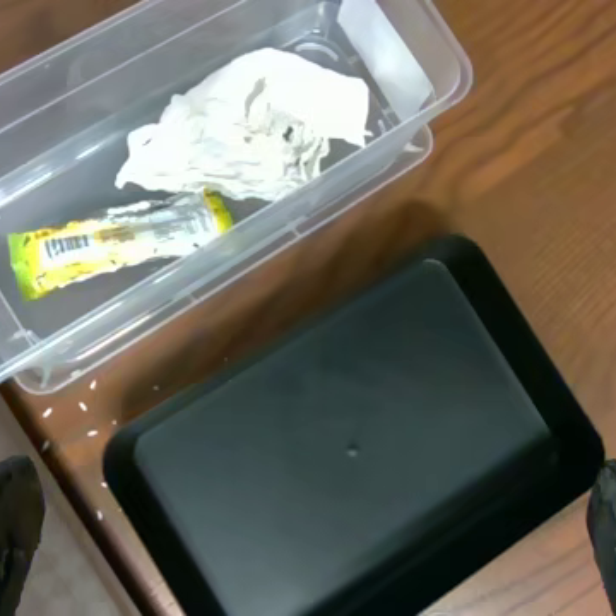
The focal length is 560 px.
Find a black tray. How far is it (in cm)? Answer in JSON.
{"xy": [325, 481], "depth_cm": 36.9}
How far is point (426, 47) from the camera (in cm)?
31.8
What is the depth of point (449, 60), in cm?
30.7
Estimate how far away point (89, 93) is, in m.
0.33
